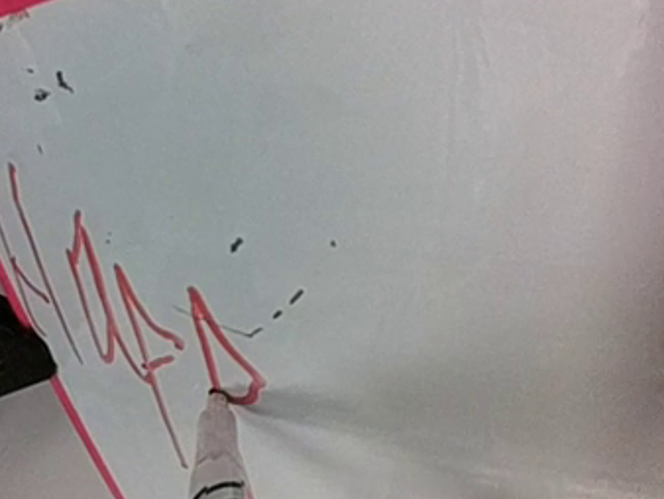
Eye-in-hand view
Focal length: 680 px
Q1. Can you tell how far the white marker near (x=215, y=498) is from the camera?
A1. 4.2 in from the camera.

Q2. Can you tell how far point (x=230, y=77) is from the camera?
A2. 3.7 in from the camera.

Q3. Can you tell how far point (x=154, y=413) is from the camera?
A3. 6.8 in from the camera.

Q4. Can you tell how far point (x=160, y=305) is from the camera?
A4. 5.5 in from the camera.

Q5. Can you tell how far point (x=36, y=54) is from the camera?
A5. 4.7 in from the camera.

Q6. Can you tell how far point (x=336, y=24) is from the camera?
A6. 3.1 in from the camera.

